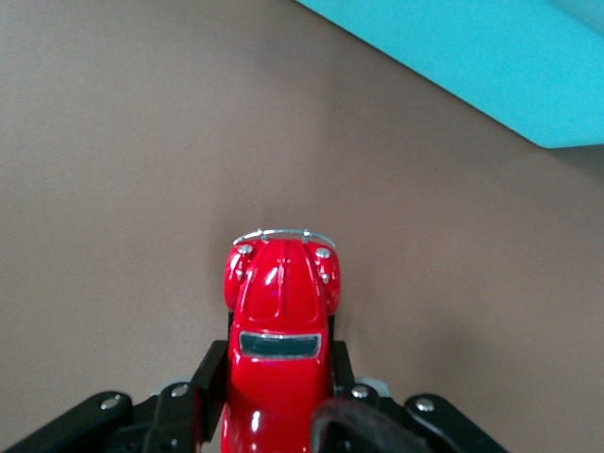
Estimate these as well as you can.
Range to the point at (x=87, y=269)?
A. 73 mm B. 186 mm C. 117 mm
B. 186 mm
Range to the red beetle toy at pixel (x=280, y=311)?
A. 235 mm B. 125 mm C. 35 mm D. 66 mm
B. 125 mm
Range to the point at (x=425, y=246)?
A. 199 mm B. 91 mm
A. 199 mm
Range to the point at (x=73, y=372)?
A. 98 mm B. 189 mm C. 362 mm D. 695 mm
B. 189 mm
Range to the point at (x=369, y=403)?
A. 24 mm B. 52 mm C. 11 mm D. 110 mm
D. 110 mm
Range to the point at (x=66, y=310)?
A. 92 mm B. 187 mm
B. 187 mm
